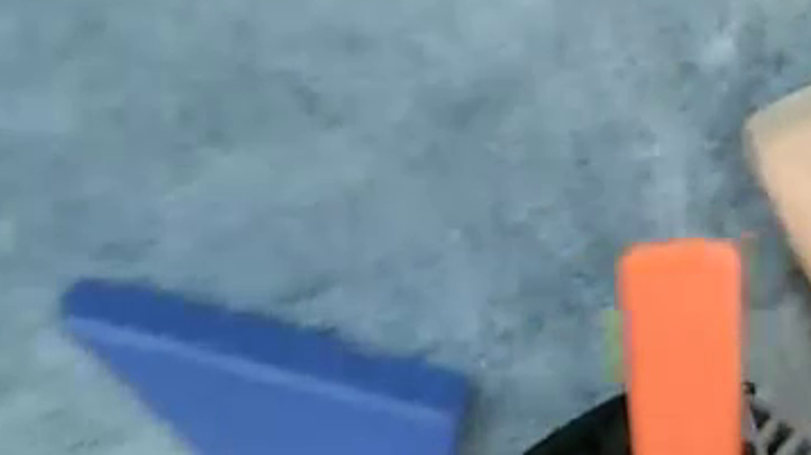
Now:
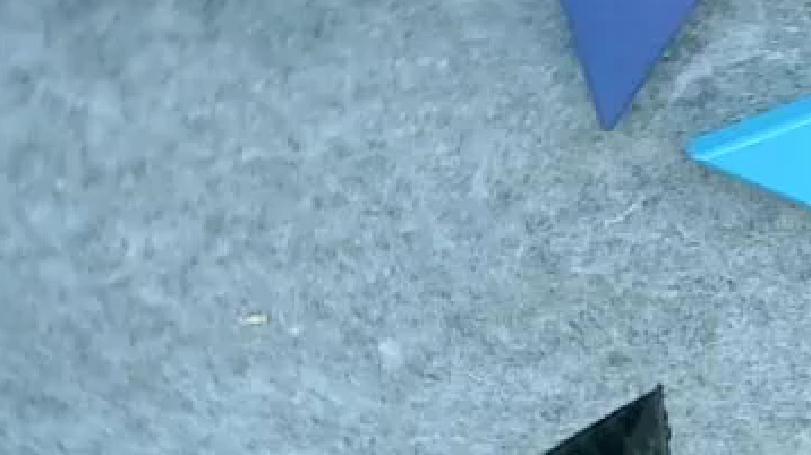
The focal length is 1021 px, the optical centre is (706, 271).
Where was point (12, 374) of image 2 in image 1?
out of view
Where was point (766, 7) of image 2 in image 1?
out of view
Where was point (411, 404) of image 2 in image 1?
out of view
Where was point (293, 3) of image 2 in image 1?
out of view
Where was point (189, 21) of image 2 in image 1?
out of view
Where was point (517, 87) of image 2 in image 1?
out of view
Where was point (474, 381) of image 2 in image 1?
out of view
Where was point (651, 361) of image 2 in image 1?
out of view
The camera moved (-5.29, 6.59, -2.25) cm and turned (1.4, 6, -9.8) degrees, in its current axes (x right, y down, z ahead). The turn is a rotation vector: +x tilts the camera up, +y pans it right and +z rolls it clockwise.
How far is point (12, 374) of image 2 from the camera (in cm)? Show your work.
Same point in image 1: out of view, so can't triangulate
Estimated depth ≈ 19.5 cm
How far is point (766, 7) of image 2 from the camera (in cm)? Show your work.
Same point in image 1: out of view, so can't triangulate
Estimated depth ≈ 15.5 cm
